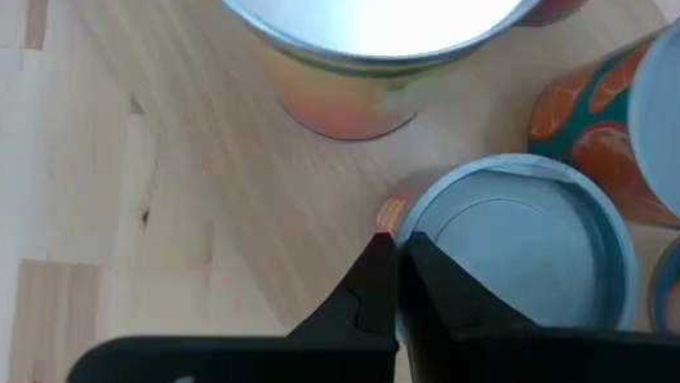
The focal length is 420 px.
Can you tell if the silver-topped can at [515, 237] is more than 30 centimetres away from the camera?
=> No.
Please identify which of the spot at [672, 265] and the spot at [636, 125] is nearest the camera.
=> The spot at [636, 125].
What is the distance between the camera and the spot at [229, 249] in centimeters? Write numbers in words.
=> Twenty centimetres.
Where along the depth axis is the spot at [65, 50], counting from the camera in centimeters? Write numbers in words.
=> Twenty centimetres.
How much distance separates the camera from the spot at [438, 266] in centimeters? Write numbers in words.
=> Eight centimetres.
distance camera the spot at [97, 185]
Measure in centimeters. Write numbers in words.
=> Twenty centimetres.
